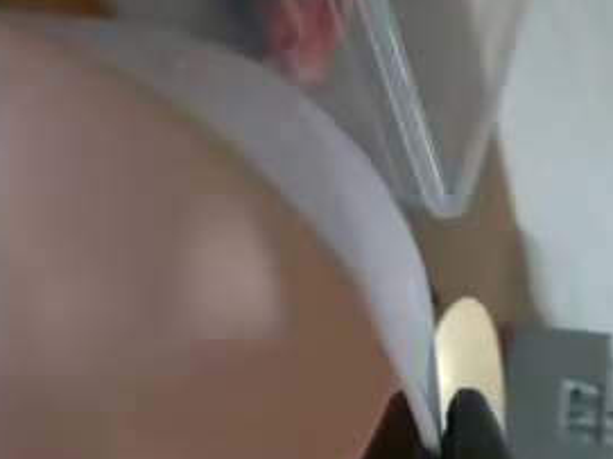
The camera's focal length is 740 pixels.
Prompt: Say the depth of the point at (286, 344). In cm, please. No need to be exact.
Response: 13 cm

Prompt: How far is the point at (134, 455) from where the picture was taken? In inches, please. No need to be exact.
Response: 6 in

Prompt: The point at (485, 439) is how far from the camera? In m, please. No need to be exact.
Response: 0.08 m

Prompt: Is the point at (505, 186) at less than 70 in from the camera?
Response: yes

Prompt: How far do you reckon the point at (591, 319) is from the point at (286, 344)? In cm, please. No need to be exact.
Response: 81 cm

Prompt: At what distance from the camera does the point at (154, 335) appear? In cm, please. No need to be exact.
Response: 14 cm

